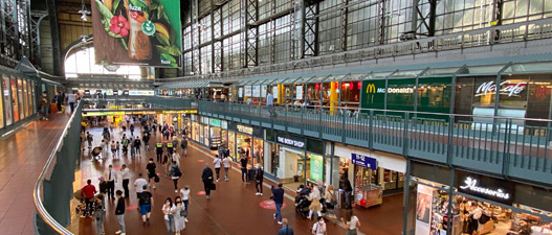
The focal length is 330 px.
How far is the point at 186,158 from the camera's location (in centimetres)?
2340

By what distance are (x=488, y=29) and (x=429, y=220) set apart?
7085 mm

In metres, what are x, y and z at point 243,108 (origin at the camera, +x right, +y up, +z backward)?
(-2.14, 0.61, -20.69)

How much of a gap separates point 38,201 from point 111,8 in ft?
50.9

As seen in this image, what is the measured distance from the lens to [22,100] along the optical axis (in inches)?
648

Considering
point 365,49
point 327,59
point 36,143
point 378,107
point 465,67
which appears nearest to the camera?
point 36,143

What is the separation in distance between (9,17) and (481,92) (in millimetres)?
34527

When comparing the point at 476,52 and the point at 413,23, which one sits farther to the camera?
the point at 413,23

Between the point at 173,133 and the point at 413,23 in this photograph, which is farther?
the point at 173,133

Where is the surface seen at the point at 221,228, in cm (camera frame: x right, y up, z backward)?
(-189, -377, -1104)

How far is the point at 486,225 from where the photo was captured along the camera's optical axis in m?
11.1

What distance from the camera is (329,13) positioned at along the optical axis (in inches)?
926

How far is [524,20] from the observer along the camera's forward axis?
1351 centimetres

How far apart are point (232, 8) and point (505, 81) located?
31.3 metres

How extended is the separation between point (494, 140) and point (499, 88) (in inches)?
157

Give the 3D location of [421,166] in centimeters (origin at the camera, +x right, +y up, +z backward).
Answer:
(433, -148, -1026)

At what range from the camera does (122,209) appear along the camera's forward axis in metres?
9.90

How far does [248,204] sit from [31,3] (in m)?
51.1

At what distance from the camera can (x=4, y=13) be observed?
24987 millimetres

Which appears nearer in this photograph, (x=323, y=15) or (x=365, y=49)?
(x=365, y=49)

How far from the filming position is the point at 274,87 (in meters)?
25.1

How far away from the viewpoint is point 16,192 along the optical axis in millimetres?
5361

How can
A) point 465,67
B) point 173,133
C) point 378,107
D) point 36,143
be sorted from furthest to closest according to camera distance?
point 173,133 > point 378,107 > point 465,67 > point 36,143
